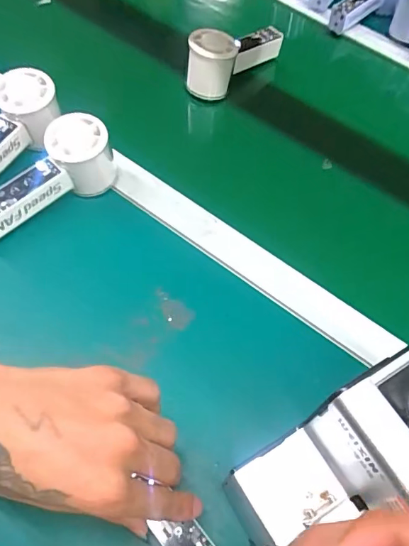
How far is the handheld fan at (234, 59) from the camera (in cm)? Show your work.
Edges: (187, 49), (280, 49)
Physical span ≈ 11.4 cm
Apparent span = 280 - 187 = 93 px
Focal length ≈ 440 px
Distance = focal length × physical span / apparent span = 440 × 11.4 / 93 = 53.9 cm
